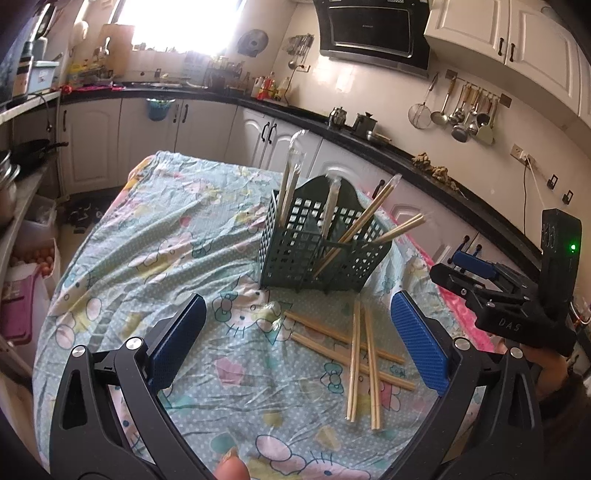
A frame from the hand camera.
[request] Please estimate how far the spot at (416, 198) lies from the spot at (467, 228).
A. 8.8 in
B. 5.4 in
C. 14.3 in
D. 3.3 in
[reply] A
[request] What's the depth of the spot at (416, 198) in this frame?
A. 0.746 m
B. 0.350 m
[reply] A
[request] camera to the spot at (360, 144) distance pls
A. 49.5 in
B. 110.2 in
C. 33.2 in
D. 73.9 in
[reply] C
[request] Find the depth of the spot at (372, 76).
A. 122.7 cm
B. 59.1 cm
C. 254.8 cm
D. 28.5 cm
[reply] A
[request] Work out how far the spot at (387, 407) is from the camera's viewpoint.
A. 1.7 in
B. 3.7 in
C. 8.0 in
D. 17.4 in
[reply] C
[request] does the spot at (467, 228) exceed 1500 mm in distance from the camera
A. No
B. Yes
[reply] A
